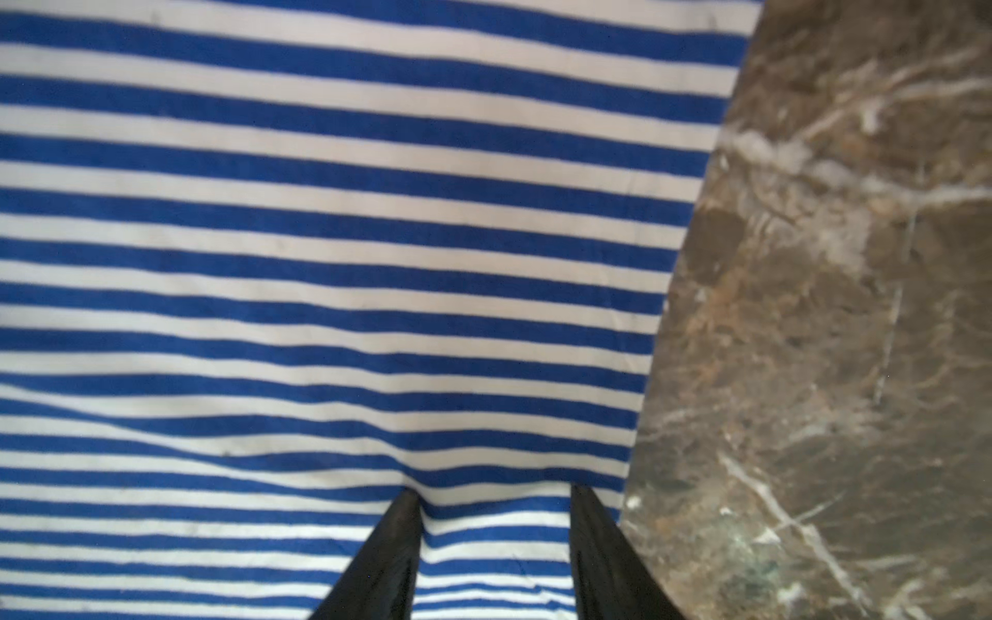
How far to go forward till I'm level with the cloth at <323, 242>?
about 0.8 cm
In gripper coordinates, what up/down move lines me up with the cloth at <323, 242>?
up by 6.7 cm
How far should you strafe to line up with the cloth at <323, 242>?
left by 3.7 cm
